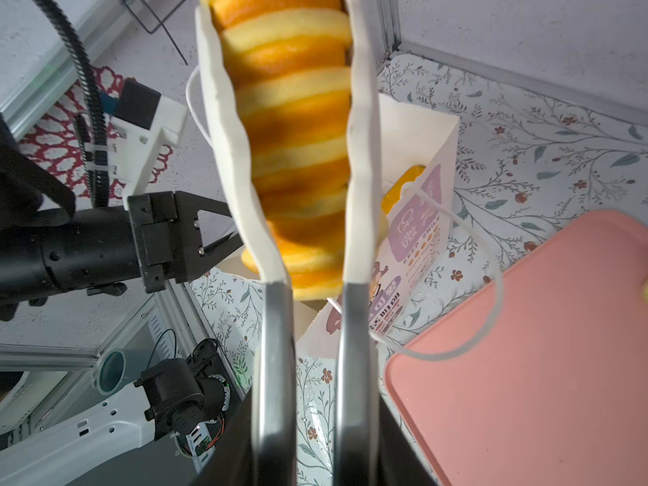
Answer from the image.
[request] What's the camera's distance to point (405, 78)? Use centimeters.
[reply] Somewhere near 59.4 centimeters.
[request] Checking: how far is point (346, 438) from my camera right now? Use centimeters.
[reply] Roughly 6.1 centimeters from the viewpoint.
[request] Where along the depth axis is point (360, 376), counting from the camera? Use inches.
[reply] Somewhere near 2.4 inches.
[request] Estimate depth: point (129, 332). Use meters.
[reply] Roughly 0.626 meters from the viewpoint.
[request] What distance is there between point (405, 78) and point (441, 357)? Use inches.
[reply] 20.8 inches or so.
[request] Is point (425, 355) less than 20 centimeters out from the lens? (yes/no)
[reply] No
